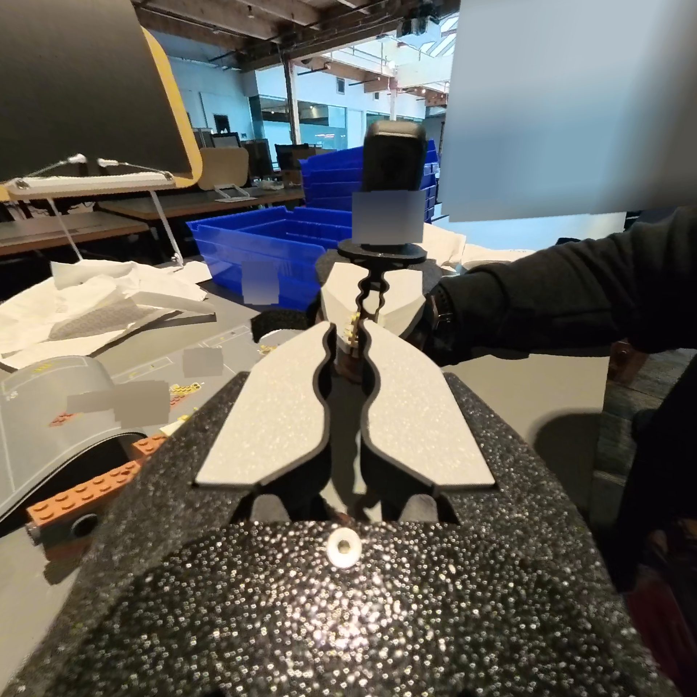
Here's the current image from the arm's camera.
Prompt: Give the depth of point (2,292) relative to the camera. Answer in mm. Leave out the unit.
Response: 1433

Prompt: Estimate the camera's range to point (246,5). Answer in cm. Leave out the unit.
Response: 496.8

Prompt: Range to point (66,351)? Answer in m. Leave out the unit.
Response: 0.323

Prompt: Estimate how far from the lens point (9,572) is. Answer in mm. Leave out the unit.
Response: 158

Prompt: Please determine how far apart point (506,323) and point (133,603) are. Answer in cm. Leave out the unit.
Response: 33.1

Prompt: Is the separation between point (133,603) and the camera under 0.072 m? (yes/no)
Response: yes

